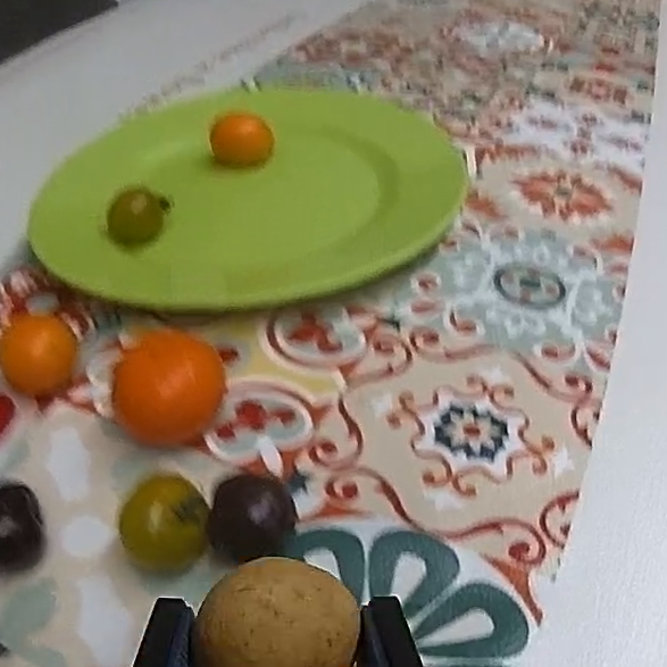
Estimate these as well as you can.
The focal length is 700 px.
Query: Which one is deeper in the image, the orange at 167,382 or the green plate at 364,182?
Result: The green plate lies farther out.
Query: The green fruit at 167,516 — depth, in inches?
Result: Its depth is about 7.8 inches.
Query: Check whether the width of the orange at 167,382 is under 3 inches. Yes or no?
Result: Yes.
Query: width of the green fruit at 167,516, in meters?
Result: The green fruit at 167,516: about 0.026 meters.
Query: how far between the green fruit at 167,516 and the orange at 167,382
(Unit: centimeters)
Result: It comes to 4.8 centimeters.
